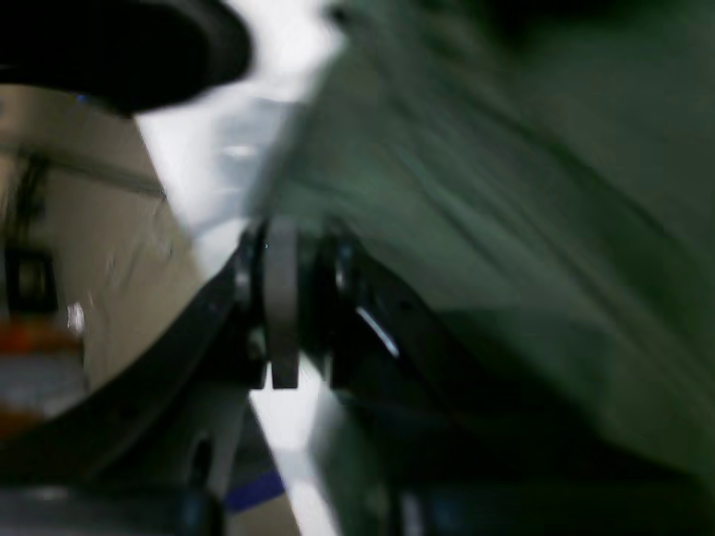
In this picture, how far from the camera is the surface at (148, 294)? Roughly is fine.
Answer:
about 1.4 metres
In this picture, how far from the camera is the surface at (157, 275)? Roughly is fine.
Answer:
about 1.4 metres
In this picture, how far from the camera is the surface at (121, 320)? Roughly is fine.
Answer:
about 1.5 metres
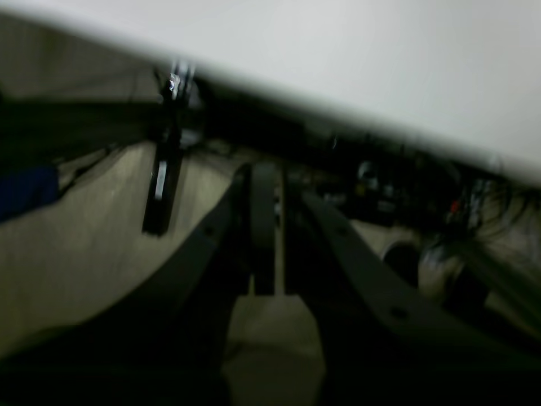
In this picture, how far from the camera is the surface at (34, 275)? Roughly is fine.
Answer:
about 1.1 metres
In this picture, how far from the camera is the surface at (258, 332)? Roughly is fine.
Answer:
about 1.0 metres
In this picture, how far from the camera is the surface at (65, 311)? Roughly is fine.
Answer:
about 1.1 metres
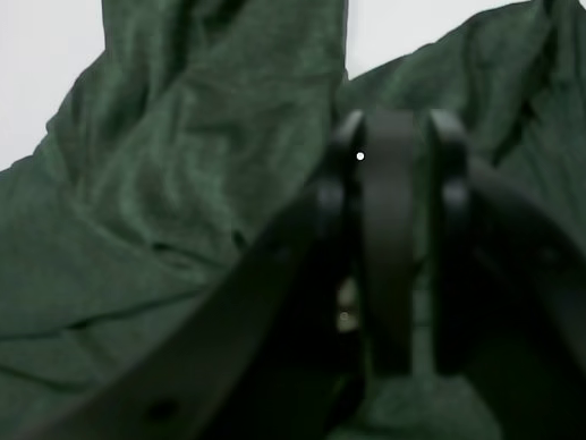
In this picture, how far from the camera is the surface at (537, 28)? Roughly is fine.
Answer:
about 0.2 metres
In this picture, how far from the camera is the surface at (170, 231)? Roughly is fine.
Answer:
about 0.3 metres
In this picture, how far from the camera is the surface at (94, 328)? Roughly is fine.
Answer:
about 0.3 metres
